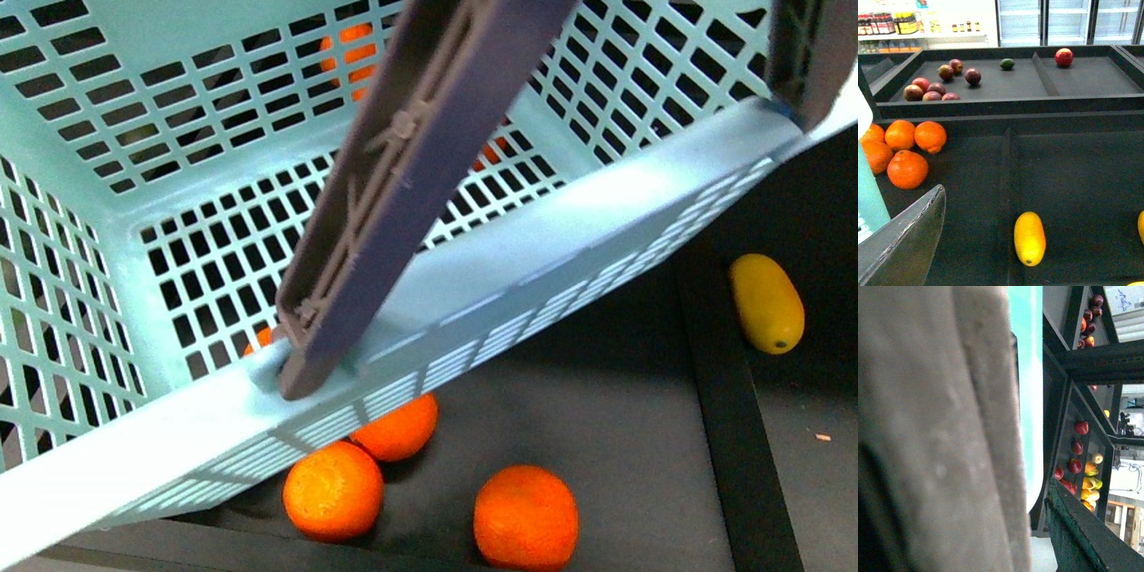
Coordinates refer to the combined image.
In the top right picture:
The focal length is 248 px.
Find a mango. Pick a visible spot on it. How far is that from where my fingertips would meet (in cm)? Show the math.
Where the fingertips would meet: pixel (1045, 195), depth ≈ 10.0 cm
Mango: pixel (1029, 238), depth ≈ 46.9 cm
Forward = object depth − fingertip depth = 46.9 − 10.0 = 36.9 cm
Right of the fingertips ≈ -0.1 cm
Down from the fingertips ≈ 16.4 cm
Straight-line distance = √(forward² + right² + down²) = √(36.9² + (-0.1)² + 16.4²) = 40.4 cm
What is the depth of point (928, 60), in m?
1.518
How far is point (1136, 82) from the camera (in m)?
1.183
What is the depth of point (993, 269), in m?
0.480
